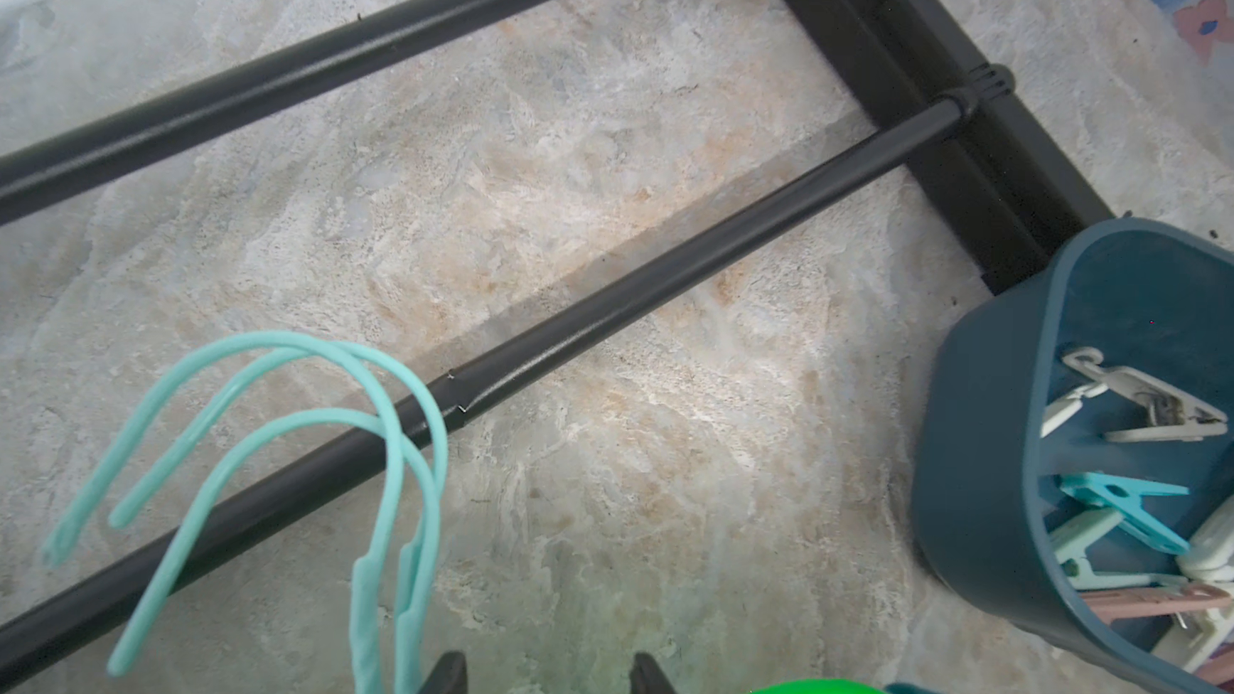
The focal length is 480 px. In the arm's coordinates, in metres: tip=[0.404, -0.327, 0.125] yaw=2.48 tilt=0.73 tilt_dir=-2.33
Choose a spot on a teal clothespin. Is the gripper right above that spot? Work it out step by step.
Teal clothespin: at (1106, 492)
Spot straight below the gripper: (526, 599)
Offset right in the image ≈ 0.271 m
Offset up in the image ≈ 0.043 m
Image right, in the arm's axes = (cos(yaw), sin(yaw)) = (cos(2.48), sin(2.48)) = (-0.789, 0.614)
Image up, in the arm's axes = (-sin(yaw), cos(yaw)) = (-0.614, -0.789)
Move = offset right × image right + offset up × image up = 0.271 × (-0.789, 0.614) + 0.043 × (-0.614, -0.789) = (-0.240, 0.132) m
Goal = tip + move = (0.404, -0.327) + (-0.240, 0.132) = (0.164, -0.195) m
Distance to move = √((-0.240)² + 0.132²) = 0.274 m
Lined up (within 0.02 m)? 0.274 ≥ 0.02, so no
